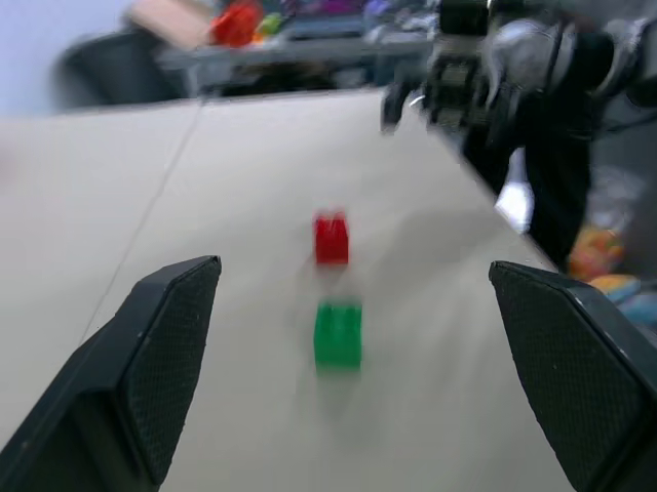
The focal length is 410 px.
**Question:** So how far is the green cube @ <339, 333> from the red cube @ <331, 237> in centimeters?
**Answer:** 10.8

